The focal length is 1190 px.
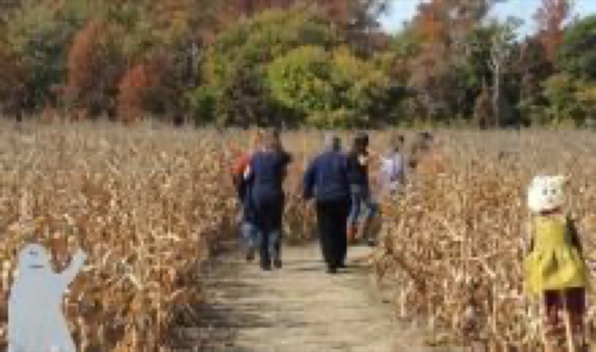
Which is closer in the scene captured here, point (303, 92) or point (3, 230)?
point (3, 230)

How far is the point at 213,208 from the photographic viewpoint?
52.6ft

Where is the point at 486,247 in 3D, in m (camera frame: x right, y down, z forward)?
(1.49, 0.57, 9.48)

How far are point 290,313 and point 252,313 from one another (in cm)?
36

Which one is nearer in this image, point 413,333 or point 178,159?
point 413,333

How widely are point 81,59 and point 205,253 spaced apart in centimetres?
3402

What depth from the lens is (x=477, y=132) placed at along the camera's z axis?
95.6 feet

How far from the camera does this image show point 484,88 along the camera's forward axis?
5428cm

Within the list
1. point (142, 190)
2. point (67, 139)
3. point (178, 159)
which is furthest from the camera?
point (67, 139)

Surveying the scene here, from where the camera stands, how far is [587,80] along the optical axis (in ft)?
177

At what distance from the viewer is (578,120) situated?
51625 millimetres

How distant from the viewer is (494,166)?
16016mm

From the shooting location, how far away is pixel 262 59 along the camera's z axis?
47906mm

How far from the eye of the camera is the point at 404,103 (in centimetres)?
4894

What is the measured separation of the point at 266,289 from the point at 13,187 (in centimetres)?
317

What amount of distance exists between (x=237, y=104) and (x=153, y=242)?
34.6m

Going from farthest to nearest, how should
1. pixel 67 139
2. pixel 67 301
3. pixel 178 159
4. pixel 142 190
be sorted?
pixel 67 139
pixel 178 159
pixel 142 190
pixel 67 301

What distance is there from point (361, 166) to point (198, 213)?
2.42m

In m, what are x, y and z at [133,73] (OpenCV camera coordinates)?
(-6.12, -3.83, 44.44)

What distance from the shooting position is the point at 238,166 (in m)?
15.4

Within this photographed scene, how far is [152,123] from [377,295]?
14.5 m

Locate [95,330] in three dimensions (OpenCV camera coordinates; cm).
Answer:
(-137, 105, 807)
